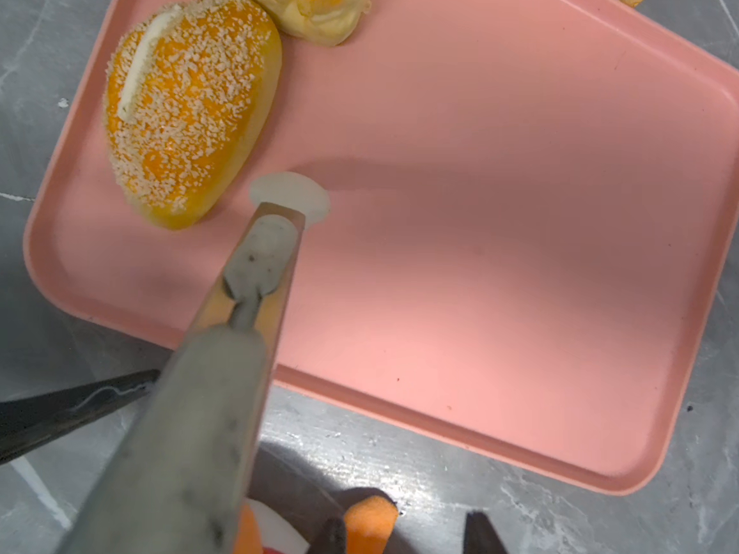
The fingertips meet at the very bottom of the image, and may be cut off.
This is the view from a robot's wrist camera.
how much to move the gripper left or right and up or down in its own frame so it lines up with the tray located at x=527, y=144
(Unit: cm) 7.8 centimeters to the right, 4.2 centimeters up
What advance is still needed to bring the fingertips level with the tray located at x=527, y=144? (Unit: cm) Approx. 21.3 centimeters
